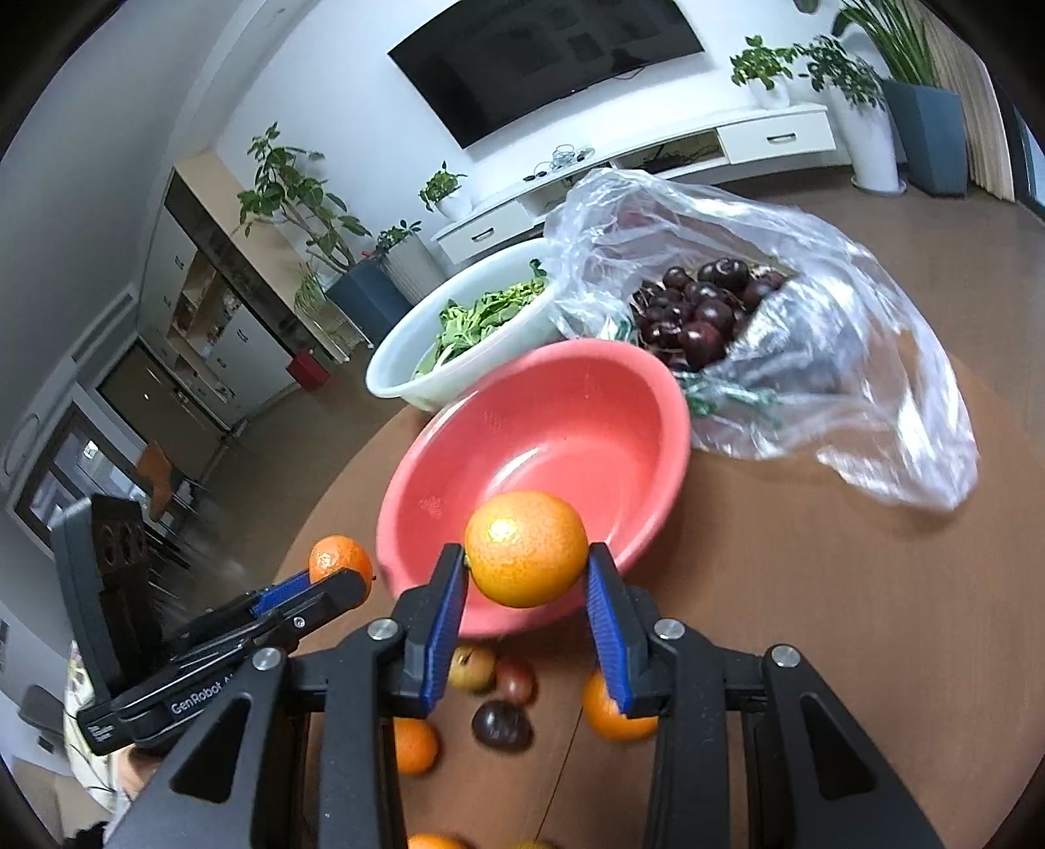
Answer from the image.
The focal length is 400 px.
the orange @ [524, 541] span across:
34 millimetres
